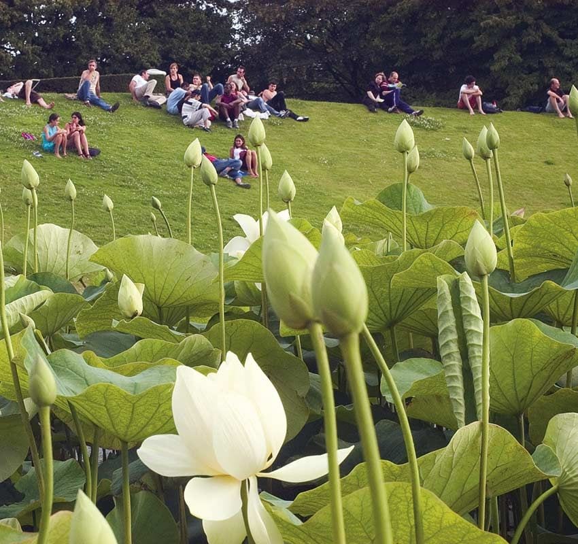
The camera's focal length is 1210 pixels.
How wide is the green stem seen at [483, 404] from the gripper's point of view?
0.01 m
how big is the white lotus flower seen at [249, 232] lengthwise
0.21 m
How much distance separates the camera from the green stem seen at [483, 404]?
2.22 m
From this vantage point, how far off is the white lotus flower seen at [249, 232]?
3.39 m
